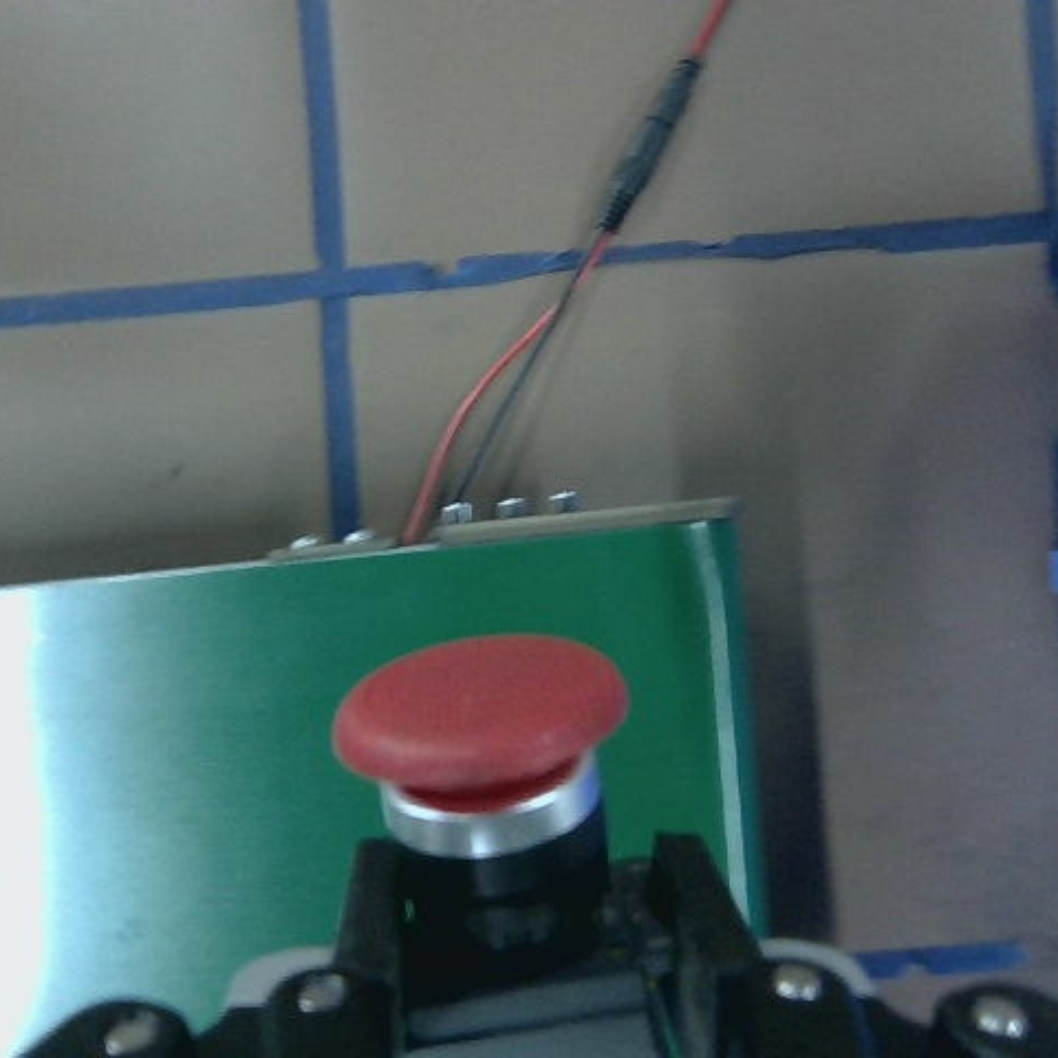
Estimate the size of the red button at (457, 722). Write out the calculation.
True size ~ 4.0 cm
Edge pixels: (336, 722), (618, 722)
Size in the image = 618 - 336 = 282 px
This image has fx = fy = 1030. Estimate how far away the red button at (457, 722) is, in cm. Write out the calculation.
Depth = focal length * true size / size in the image = 1030 * 4.0 / 282 = 14.6 cm
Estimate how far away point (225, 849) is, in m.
0.272
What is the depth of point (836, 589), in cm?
33.8
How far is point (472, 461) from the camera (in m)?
0.338
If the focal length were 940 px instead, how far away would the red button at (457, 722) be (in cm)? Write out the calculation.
Depth = focal length * true size / size in the image = 940 * 4.0 / 282 = 13.3 cm
